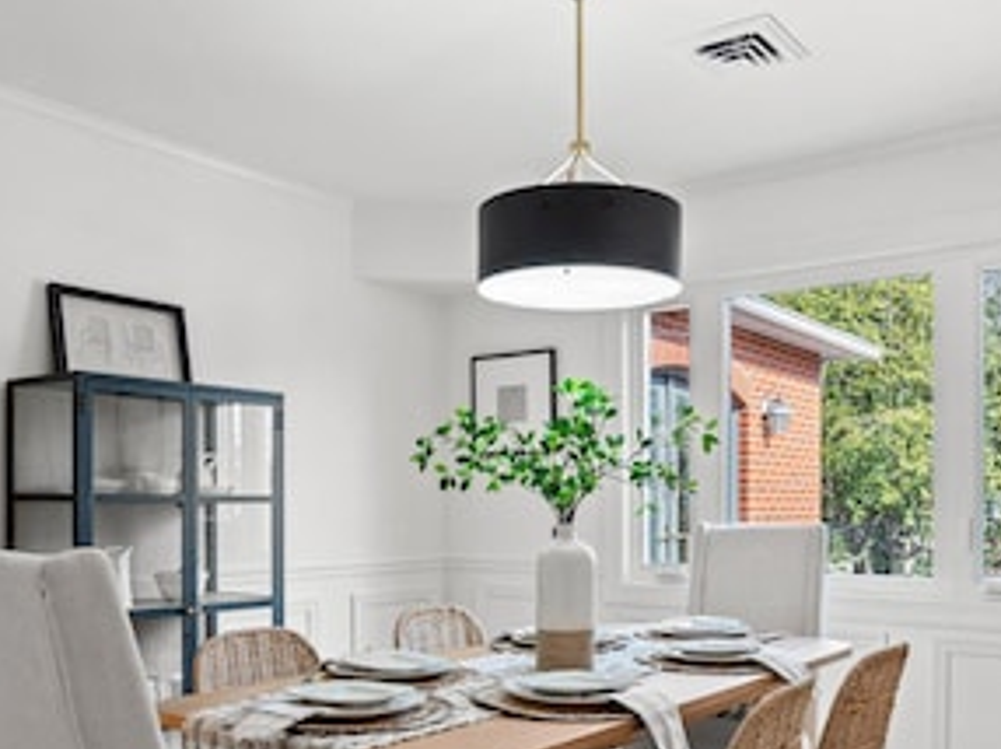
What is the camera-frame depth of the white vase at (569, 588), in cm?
239.8
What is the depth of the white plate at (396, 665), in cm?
238.6
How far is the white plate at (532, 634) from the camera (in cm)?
284.3
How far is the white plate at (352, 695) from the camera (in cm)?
199.1
